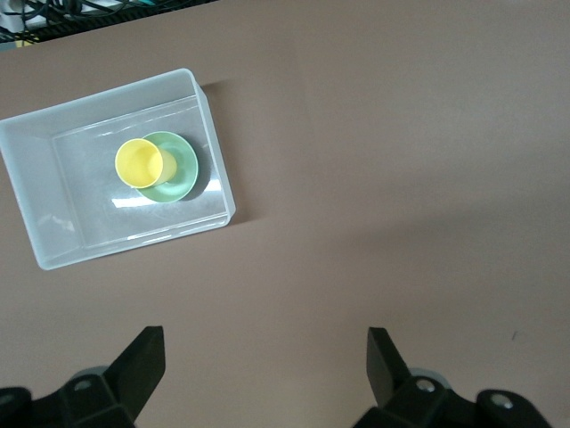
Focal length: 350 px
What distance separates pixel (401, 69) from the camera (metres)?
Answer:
The camera is 0.584 metres from pixel (401, 69).
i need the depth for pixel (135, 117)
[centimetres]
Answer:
Close to 61.1 centimetres.
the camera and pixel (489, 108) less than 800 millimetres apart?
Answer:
Yes.
